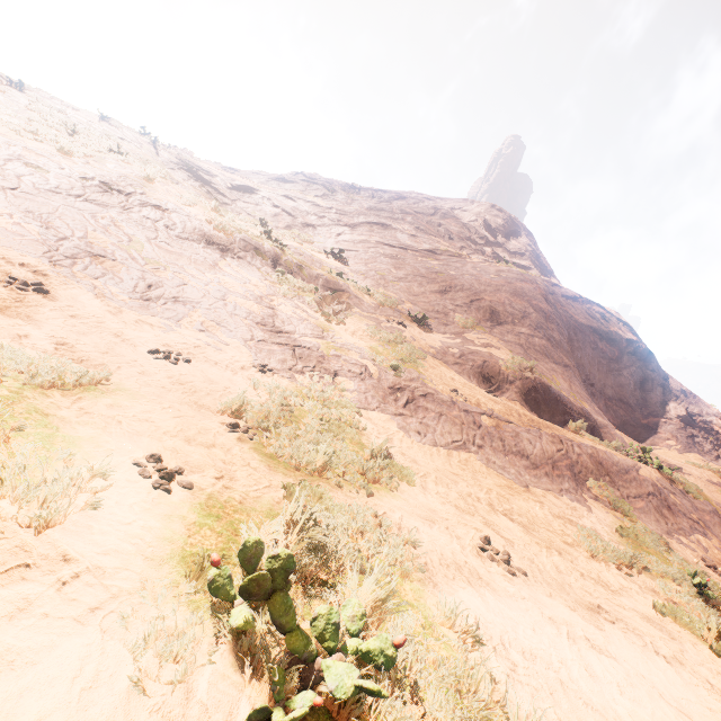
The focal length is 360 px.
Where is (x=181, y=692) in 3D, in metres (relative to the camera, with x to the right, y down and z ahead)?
(-0.77, 1.42, 1.55)

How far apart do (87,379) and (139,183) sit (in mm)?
10354

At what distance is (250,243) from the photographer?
38.8ft

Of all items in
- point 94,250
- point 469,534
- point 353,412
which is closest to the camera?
point 469,534

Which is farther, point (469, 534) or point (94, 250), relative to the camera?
point (94, 250)

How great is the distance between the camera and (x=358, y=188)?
38125mm

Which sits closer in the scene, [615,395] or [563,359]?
[563,359]

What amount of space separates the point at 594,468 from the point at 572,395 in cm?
602

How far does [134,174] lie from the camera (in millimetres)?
12266

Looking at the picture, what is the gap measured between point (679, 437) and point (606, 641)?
64.6 ft

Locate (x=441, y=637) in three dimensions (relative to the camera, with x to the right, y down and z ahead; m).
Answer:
(0.57, 1.94, 2.53)

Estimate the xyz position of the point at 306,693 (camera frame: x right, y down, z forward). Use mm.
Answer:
(-241, 1500, 1624)

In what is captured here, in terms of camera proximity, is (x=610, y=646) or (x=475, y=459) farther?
(x=475, y=459)

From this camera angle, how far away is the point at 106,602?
1809 mm

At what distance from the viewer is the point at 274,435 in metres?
4.78

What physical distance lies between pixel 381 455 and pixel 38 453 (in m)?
4.15

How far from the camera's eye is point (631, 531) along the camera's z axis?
7.29 metres

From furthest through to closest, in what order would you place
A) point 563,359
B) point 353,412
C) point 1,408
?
point 563,359
point 353,412
point 1,408

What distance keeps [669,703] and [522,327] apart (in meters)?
15.2

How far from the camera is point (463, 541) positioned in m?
4.32

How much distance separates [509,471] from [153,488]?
23.0 ft

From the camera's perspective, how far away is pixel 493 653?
8.61ft

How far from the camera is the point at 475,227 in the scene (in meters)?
33.1
